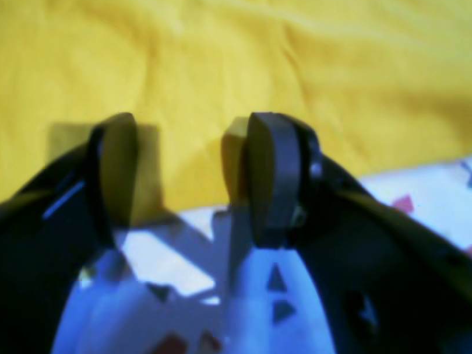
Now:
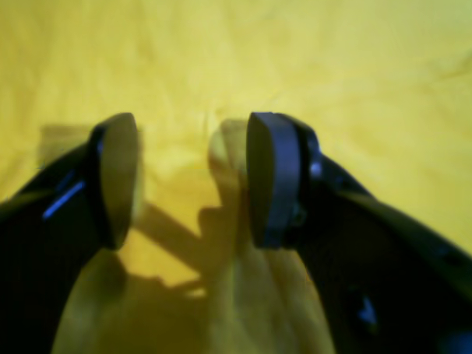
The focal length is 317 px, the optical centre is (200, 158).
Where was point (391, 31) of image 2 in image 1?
out of view
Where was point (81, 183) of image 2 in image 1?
on the gripper
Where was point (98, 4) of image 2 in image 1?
out of view
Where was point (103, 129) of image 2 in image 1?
on the gripper
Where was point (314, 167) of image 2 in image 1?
on the gripper
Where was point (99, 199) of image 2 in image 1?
on the gripper
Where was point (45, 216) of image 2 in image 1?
on the gripper
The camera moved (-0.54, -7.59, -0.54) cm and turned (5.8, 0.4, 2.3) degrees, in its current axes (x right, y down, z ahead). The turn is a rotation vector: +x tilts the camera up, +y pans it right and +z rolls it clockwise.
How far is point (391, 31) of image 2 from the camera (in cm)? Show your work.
In image 1: out of view, so can't triangulate
Depth by eye: about 15.7 cm
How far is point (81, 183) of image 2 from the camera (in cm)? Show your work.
In image 1: it moves with the camera, so can't triangulate
Depth by eye: about 8.3 cm
